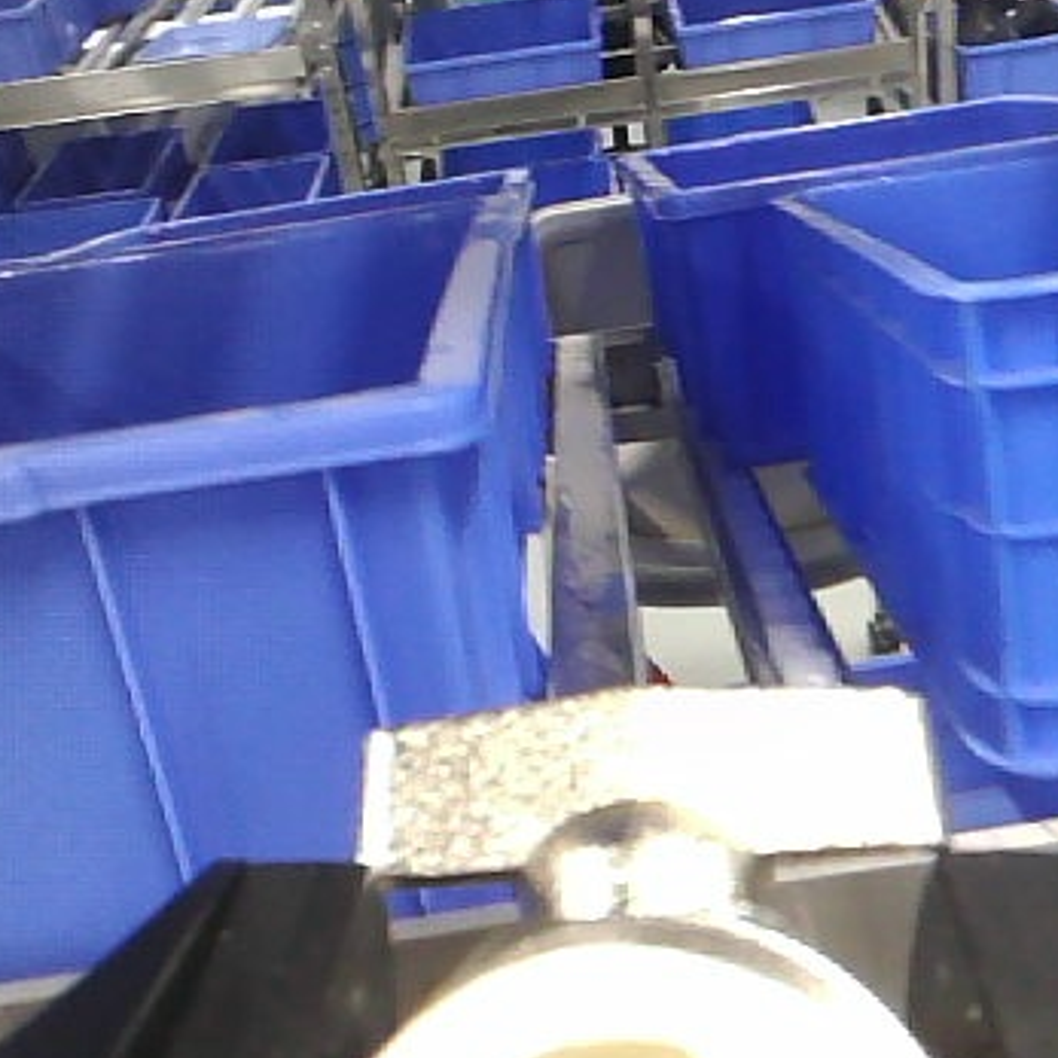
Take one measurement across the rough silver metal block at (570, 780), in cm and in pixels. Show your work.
Real size ~ 4.1 cm
Edge pixels: (363, 794), (931, 757)
Size in pixels = sqrt((931 - 363)**2 + (794 - 757)**2) = 569 px
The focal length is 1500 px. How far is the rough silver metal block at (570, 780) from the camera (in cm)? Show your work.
Distance = focal length * real size / size in pixels = 1500 * 4.1 / 569 = 10.8 cm
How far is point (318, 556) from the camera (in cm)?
39.3
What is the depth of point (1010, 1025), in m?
0.090
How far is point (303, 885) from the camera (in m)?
0.104
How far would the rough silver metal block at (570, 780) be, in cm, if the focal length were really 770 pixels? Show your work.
Distance = focal length * real size / size in pixels = 770 * 4.1 / 569 = 5.5 cm
